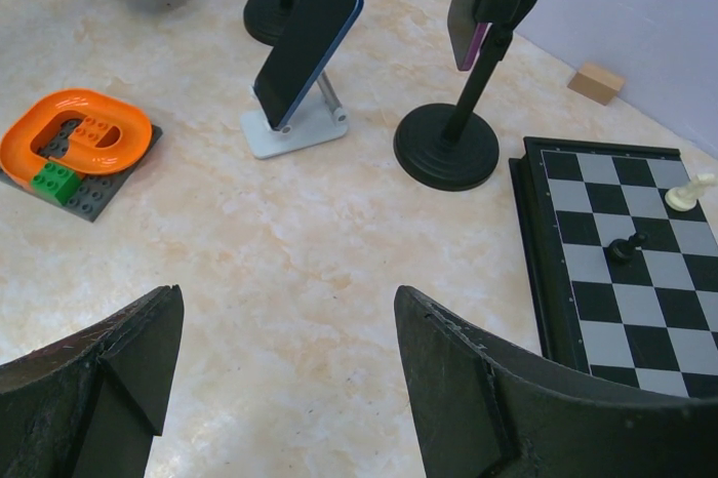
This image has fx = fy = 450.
The separation between the fingertips and the white holder located at 317,126 measures 37 cm.
Depth-wise, along the approach, the chessboard located at 634,318 lies in front of the fingers by 10 cm.
Relative to the jaws, the side-to-side position of the chessboard located at 634,318 is 28 cm right.
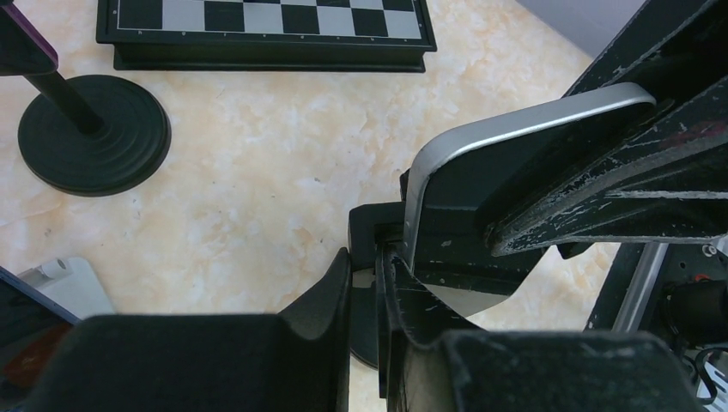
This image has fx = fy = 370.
The separation between the fingertips and the chessboard located at 167,34 measures 31 cm.
